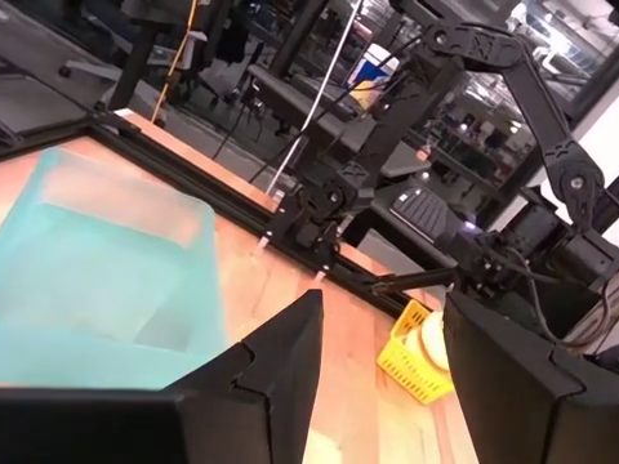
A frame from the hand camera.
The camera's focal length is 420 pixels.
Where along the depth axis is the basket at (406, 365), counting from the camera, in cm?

Around 55.8 centimeters.

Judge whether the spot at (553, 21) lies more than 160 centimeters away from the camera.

yes

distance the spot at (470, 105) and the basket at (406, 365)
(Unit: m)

It comes to 3.374 meters.

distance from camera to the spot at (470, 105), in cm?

It's 343.8 centimeters away.

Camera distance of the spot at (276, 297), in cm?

Its depth is about 58.9 centimeters.

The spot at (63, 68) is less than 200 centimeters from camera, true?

no

